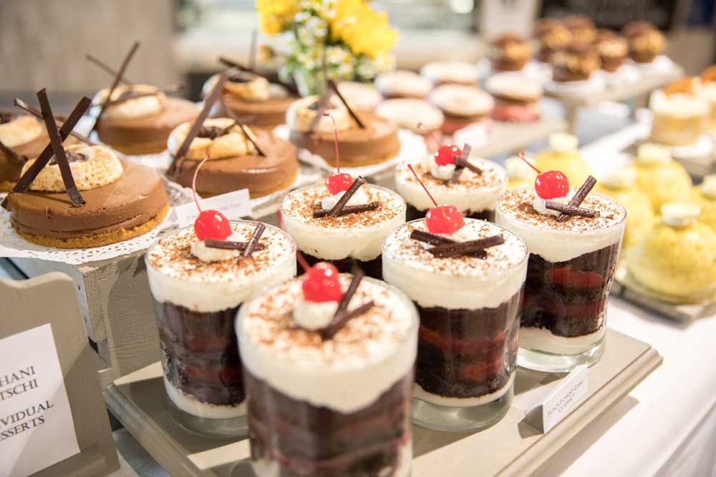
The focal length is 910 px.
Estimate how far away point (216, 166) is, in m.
0.553
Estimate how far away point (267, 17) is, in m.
0.701
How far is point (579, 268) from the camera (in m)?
0.466
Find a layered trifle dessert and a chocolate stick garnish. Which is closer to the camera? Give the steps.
Layered trifle dessert: at (210, 314), depth ~ 41.8 cm
Chocolate stick garnish: at (59, 149), depth ~ 48.6 cm
Comparison: 41.8 < 48.6
Closer: layered trifle dessert
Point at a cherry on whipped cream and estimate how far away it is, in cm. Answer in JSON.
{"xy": [209, 217], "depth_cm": 43.1}
